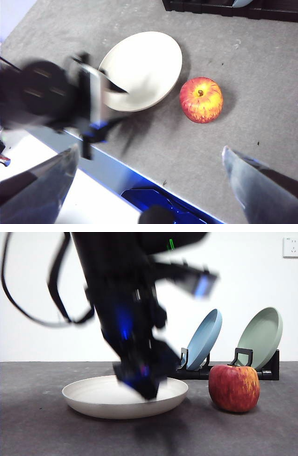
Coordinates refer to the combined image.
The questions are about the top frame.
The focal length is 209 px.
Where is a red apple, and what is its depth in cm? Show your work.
Position in the image: (201, 99)
Opposite edges: (194, 77), (209, 122)
Apparent size = √((209 − 194)² + (122 − 77)²) = 47 px
Actual size ≈ 7.6 cm
Distance from the camera = focal length × actual size ÷ apparent size = 209 × 7.6 ÷ 47 = 33.8 cm
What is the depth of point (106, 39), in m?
0.565
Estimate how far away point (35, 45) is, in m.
0.678
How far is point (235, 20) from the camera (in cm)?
44.1
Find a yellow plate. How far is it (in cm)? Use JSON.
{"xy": [145, 61], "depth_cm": 48.4}
